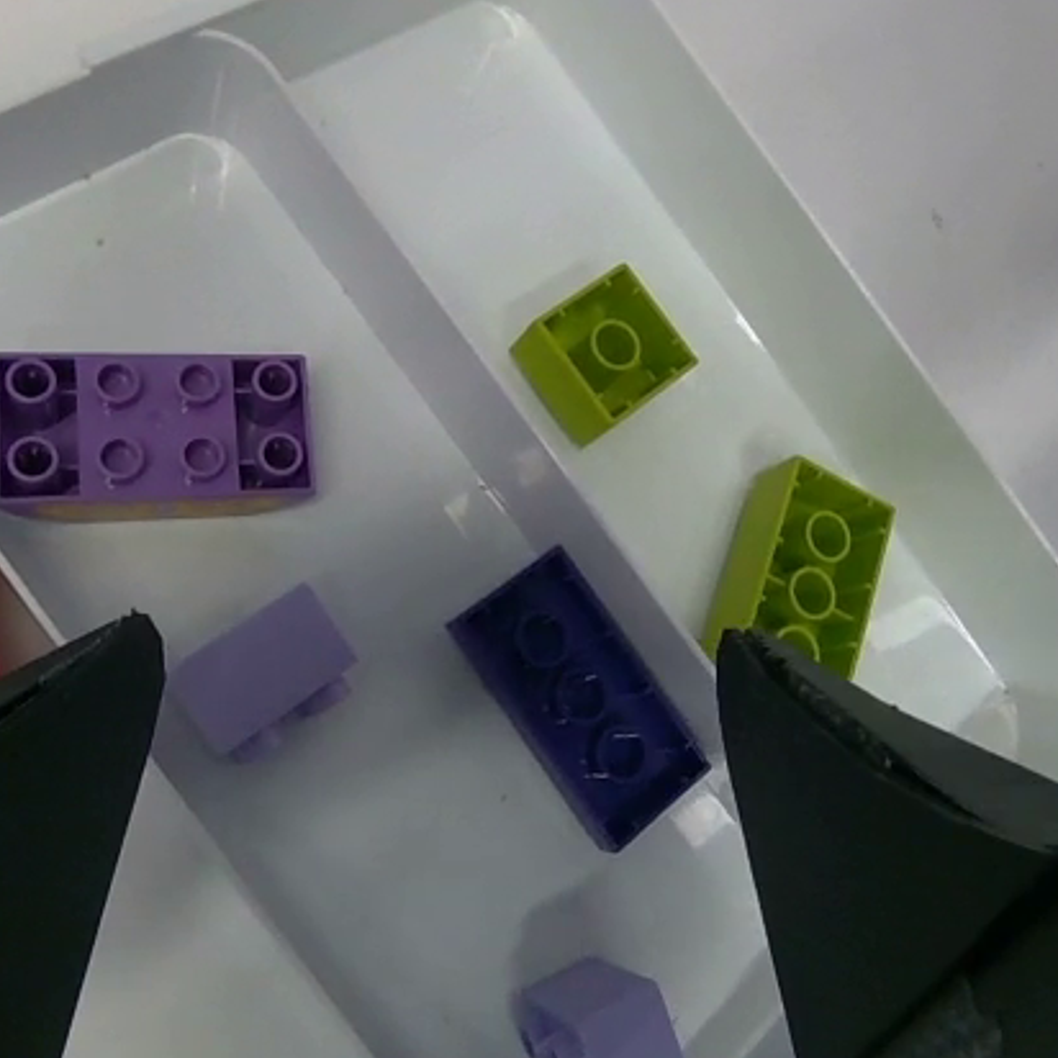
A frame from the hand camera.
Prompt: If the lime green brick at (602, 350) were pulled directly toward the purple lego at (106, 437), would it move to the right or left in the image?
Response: Left.

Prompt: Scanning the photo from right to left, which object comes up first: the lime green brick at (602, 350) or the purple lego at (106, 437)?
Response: The lime green brick.

